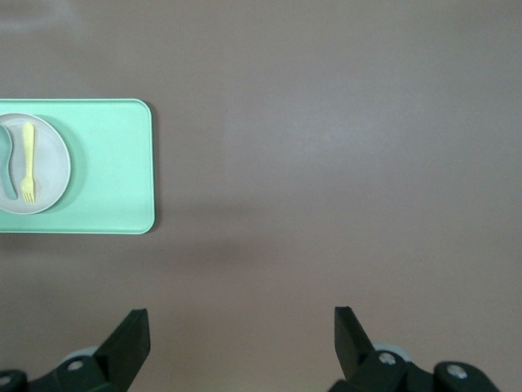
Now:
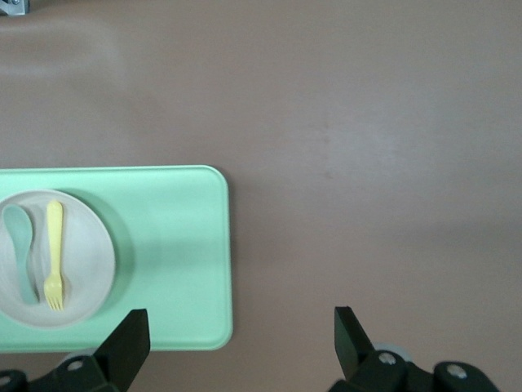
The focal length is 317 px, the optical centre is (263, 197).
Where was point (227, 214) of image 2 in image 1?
[151, 135]
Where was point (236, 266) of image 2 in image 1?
[159, 175]
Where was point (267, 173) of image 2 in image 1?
[181, 107]
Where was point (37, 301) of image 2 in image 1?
[16, 196]
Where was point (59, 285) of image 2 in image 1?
[32, 185]
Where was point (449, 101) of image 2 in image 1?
[313, 57]
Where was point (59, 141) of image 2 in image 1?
[32, 79]
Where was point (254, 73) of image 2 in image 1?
[172, 33]
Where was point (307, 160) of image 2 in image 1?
[210, 98]
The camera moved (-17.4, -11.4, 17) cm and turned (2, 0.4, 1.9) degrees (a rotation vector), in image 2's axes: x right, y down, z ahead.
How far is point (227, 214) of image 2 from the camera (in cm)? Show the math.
In image 1: (151, 135)
Lens distortion: small
With the camera's turn undone = (151, 135) rotated by (-2, -0.4, -1.9) degrees = (147, 150)
Parallax in x = 147 - 227 = -80 px
Pixels from centre = 147 - 263 = -116 px
Depth = (focal length * move right - pixels from centre * move ahead) / parallax = (317 * (-17.4) - (-116) * 17) / (-80) = (-5515.8 - (-1972)) / (-80) = -3543.8 / (-80) = 44.3 cm
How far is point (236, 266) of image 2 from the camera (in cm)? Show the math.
In image 1: (159, 175)
Lens distortion: small
With the camera's turn undone = (159, 175) rotated by (-2, -0.4, -1.9) degrees = (156, 190)
Parallax in x = 156 - 236 = -80 px
Pixels from centre = 156 - 263 = -107 px
Depth = (focal length * move right - pixels from centre * move ahead) / parallax = (317 * (-17.4) - (-107) * 17) / (-80) = (-5515.8 - (-1819)) / (-80) = -3696.8 / (-80) = 46.2 cm
